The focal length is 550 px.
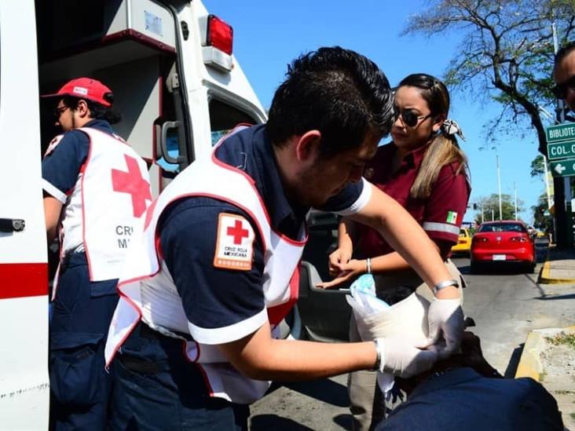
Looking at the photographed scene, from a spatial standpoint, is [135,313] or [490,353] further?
[490,353]

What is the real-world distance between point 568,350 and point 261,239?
4899 mm

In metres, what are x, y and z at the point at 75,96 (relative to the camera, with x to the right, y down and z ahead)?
(-1.00, -0.56, 2.61)

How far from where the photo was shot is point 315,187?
140 cm

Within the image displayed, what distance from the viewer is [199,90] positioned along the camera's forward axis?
3.02m

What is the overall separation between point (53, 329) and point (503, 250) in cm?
1417

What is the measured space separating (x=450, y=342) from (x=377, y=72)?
2.48 feet

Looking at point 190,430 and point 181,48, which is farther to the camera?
point 181,48

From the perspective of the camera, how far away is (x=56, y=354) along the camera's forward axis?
2.12 m

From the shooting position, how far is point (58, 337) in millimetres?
2164

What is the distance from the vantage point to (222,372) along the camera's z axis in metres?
1.46

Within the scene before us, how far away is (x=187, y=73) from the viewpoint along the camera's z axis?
301cm

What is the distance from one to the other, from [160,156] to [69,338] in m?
1.38

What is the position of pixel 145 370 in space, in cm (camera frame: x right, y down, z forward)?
(-38, 42, 149)

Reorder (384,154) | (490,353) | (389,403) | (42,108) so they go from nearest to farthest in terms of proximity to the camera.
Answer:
(389,403)
(384,154)
(42,108)
(490,353)

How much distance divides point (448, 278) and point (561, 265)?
1500cm

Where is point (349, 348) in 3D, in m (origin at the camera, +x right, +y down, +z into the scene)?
(0.16, 0.34, 1.44)

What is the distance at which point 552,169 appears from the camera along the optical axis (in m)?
11.6

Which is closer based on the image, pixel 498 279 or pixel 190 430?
pixel 190 430

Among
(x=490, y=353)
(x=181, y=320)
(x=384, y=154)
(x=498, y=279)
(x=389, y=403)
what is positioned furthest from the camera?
(x=498, y=279)

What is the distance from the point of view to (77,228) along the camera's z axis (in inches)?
88.4

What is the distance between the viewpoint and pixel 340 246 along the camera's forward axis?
2432 mm

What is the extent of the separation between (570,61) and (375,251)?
1.04 metres
